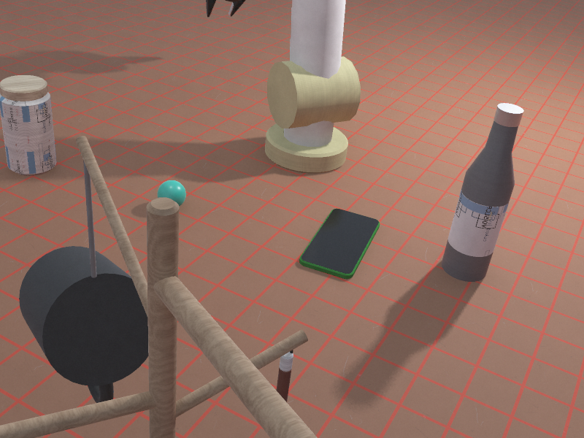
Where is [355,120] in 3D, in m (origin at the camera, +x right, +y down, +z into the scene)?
(0.120, -0.187, 1.296)

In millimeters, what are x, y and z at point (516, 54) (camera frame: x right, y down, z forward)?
(576, -422, 1755)

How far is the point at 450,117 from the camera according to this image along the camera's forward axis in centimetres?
135.7

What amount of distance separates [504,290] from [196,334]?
67.6 cm

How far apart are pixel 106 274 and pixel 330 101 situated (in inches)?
26.01

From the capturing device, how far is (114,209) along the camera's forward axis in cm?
38.1

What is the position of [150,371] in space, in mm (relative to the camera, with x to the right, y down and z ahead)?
(-74, 79, 355)

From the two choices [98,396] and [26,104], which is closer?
[98,396]

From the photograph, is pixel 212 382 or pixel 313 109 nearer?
pixel 212 382

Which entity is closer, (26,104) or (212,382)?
(212,382)

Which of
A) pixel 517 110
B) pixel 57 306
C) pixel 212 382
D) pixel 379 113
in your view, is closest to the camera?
pixel 212 382

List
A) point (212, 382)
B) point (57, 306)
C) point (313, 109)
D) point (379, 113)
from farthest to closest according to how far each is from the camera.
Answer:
point (379, 113)
point (313, 109)
point (57, 306)
point (212, 382)

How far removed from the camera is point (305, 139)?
3.590 feet

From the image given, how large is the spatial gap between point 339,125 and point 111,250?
55.3 centimetres

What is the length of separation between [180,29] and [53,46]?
0.32 m

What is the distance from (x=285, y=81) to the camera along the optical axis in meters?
1.05

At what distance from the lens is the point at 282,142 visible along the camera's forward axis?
1.10 metres

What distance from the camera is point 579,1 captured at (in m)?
2.35

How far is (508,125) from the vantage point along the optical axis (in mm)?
789

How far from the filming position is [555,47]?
6.043 feet

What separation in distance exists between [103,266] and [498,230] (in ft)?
1.79

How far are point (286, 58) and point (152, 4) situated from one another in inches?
18.98

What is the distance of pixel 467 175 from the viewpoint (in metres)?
0.84
